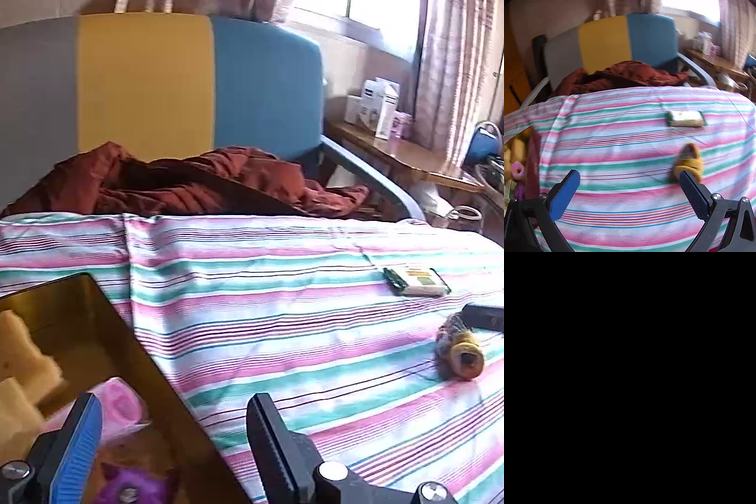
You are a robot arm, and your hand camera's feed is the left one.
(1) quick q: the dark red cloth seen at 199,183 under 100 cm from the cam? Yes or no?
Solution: yes
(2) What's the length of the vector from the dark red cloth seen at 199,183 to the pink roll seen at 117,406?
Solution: Roughly 50.4 cm.
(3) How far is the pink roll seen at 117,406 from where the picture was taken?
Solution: It's roughly 19.3 cm from the lens.
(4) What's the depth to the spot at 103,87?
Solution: 85.4 cm from the camera.
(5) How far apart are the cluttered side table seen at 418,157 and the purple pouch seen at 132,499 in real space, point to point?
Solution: ~140.8 cm
